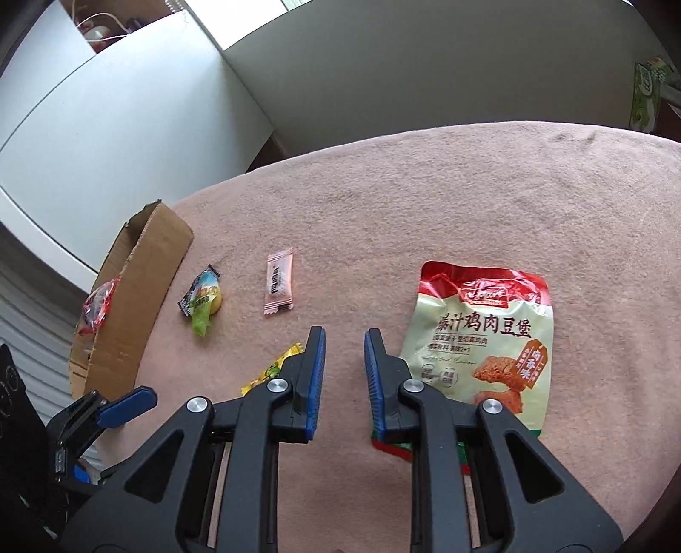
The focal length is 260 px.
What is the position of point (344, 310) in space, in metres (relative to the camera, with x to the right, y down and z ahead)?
(0.001, 0.024, 0.148)

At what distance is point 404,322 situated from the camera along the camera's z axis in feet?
0.428

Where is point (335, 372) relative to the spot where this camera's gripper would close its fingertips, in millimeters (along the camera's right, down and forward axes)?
(-4, 19, 2)

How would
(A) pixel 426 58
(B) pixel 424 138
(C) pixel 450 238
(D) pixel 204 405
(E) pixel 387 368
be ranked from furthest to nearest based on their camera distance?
(A) pixel 426 58, (B) pixel 424 138, (C) pixel 450 238, (E) pixel 387 368, (D) pixel 204 405

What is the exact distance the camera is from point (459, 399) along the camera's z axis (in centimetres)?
9.2

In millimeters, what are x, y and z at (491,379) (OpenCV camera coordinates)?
(61, 45, 88)

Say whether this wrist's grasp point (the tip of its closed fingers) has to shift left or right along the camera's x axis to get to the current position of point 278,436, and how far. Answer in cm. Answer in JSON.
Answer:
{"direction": "left", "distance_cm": 1.9}

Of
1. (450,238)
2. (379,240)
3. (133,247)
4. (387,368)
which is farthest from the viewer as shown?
(133,247)

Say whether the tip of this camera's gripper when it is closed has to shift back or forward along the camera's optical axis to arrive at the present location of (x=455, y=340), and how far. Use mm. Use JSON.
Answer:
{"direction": "back", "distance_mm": 25}

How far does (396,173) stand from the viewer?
18.9 cm

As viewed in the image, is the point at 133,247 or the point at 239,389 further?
the point at 133,247

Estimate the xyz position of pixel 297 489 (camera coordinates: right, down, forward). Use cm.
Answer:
(-2.3, 11.6, 10.0)

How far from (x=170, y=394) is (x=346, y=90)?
706 mm

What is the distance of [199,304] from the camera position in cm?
18.3

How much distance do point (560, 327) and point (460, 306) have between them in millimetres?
56

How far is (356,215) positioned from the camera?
18.3cm

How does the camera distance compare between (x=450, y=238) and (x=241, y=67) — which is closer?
(x=450, y=238)

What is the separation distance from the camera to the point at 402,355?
11.9 centimetres

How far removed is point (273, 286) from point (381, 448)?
123 mm

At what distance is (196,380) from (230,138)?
2.011 feet

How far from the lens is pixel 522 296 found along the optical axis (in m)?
0.101

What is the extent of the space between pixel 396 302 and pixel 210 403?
103 millimetres

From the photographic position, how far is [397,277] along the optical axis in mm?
145

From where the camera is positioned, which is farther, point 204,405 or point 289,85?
point 289,85

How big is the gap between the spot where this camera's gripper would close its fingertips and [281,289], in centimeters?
6.2

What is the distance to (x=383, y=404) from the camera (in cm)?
7.2

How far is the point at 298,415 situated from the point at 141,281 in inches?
9.74
